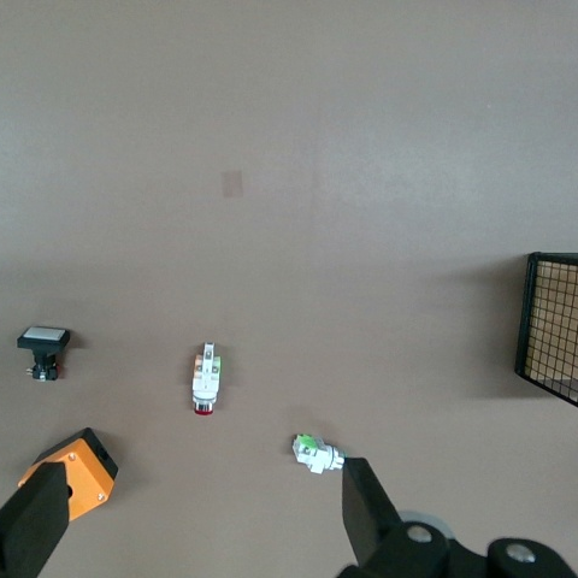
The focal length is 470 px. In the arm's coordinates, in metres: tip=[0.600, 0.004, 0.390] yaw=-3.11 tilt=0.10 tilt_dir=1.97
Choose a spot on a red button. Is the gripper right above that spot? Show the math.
Red button: pixel (206, 379)
Where the gripper would land: (216, 285)
Offset right in the picture ≈ -0.014 m
Offset up in the picture ≈ -0.104 m
Picture right, in the arm's axes = (cos(yaw), sin(yaw)) = (cos(-3.11), sin(-3.11)) = (-1.000, -0.032)
Picture up, in the arm's axes = (-sin(yaw), cos(yaw)) = (0.032, -1.000)
Move = offset right * picture right + offset up * picture up = -0.014 * (-1.000, -0.032) + (-0.104) * (0.032, -1.000) = (0.011, 0.104) m
Target = tip + move = (0.600, 0.004) + (0.011, 0.104) = (0.611, 0.108) m
Length of the move = sqrt(0.011^2 + 0.104^2) = 0.105 m
Lined up (within 0.02 m)? 0.105 >= 0.02, so no
